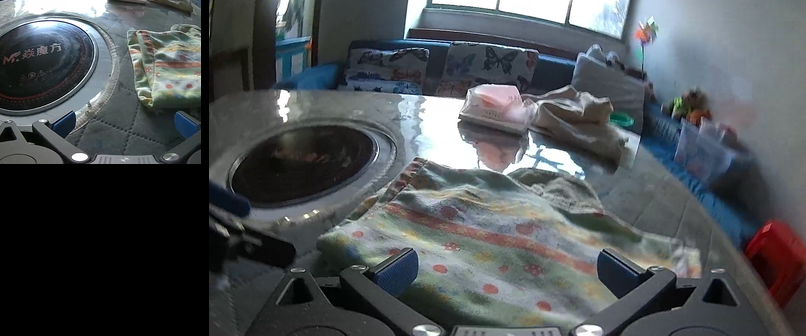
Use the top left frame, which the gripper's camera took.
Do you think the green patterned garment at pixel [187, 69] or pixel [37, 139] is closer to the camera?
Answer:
Pixel [37, 139].
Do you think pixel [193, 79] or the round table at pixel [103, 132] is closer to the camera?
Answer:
The round table at pixel [103, 132].
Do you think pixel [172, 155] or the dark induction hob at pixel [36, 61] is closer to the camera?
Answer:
Pixel [172, 155].
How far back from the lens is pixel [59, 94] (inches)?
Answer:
Approx. 8.3 in.
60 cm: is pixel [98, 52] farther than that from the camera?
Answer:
No.
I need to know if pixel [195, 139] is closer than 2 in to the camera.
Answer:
No.
